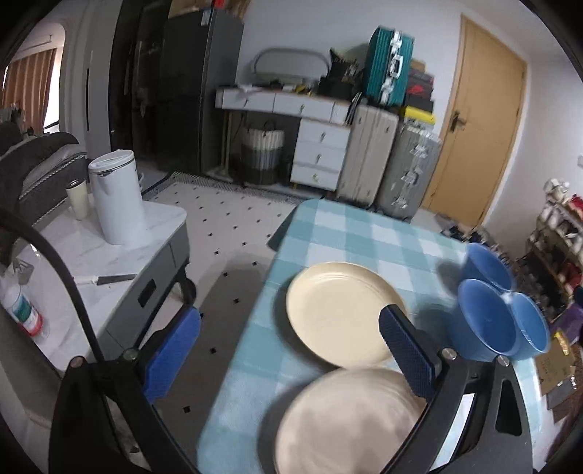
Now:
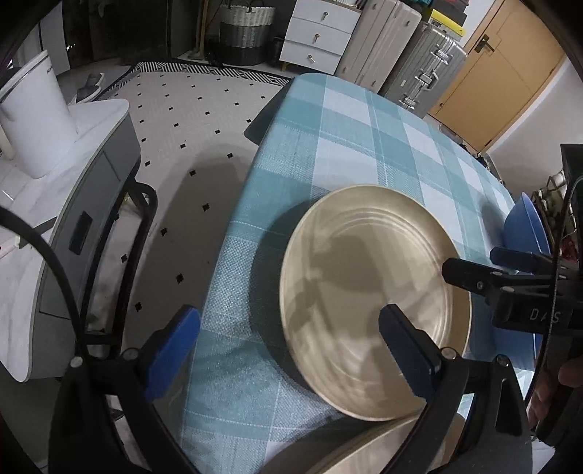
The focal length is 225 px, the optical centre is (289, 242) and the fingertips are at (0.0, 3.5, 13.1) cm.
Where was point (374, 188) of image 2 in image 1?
[337, 264]
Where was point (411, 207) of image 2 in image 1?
[362, 272]
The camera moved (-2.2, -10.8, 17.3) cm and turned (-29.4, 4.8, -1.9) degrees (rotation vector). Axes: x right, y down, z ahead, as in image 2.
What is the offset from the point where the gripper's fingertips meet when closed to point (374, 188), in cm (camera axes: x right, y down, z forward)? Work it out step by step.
Same point in image 1: (337, 264)
Lens distortion: too large to triangulate
Depth ≈ 18.8 cm
Right of the camera ≈ 7.6 cm
Down from the camera ≈ -4.8 cm
Offset = (right, down, depth) - fingertips = (7.6, -4.8, 18.8) - (0.0, 3.5, 13.1) = (7.6, -8.3, 5.7) cm
Between the fingers? no
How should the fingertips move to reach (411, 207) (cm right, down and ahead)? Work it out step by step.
Same point in image 1: (362, 272)
Lens distortion: too large to triangulate
Depth ≈ 19.8 cm
Right of the camera ≈ 12.1 cm
Down from the camera ≈ -3.5 cm
Offset = (right, down, depth) - fingertips = (12.1, -3.5, 19.8) - (0.0, 3.5, 13.1) = (12.1, -7.0, 6.7) cm
Between the fingers? no
